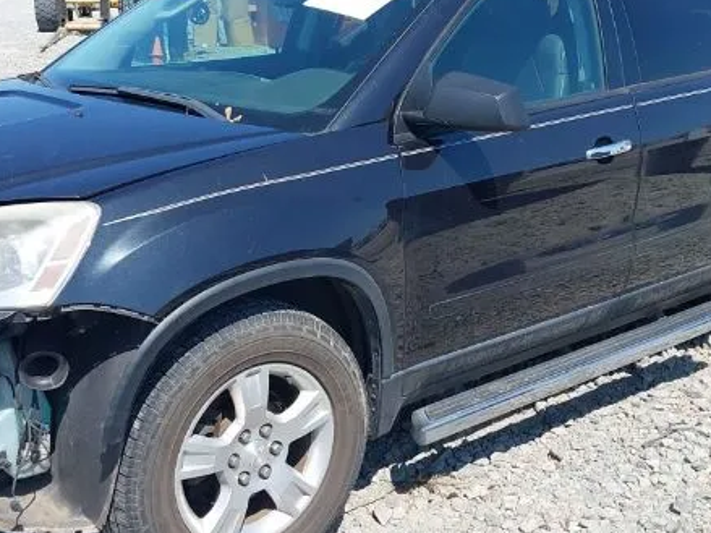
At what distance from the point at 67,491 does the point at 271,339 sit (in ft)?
2.19

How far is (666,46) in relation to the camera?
449 cm

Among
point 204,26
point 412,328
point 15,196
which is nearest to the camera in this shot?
point 15,196

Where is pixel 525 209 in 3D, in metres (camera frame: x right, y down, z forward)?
(0.56, -0.19, 3.84)

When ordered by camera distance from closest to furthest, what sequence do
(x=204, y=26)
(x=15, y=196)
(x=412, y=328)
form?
(x=15, y=196), (x=412, y=328), (x=204, y=26)

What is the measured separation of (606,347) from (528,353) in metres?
0.35

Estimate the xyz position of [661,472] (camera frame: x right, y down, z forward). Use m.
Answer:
(1.11, 0.74, 4.24)

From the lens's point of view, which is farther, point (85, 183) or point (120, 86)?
point (120, 86)

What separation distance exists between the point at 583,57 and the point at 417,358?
132 cm

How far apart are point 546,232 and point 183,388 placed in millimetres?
1508

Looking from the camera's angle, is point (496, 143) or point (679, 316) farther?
point (679, 316)

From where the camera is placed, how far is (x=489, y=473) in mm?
4192

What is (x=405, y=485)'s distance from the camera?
410cm

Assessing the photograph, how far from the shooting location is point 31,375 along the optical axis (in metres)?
2.86

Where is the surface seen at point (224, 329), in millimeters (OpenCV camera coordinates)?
(-353, 169, 3091)

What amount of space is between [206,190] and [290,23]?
3.70 ft

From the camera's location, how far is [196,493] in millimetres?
3399

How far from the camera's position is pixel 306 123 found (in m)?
3.42

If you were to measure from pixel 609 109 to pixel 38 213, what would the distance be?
85.8 inches

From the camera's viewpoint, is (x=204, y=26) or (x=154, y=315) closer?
(x=154, y=315)

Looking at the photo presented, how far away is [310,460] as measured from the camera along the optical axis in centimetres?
342

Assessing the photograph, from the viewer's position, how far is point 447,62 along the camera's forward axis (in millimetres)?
3693

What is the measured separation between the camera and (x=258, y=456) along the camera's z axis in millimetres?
3268
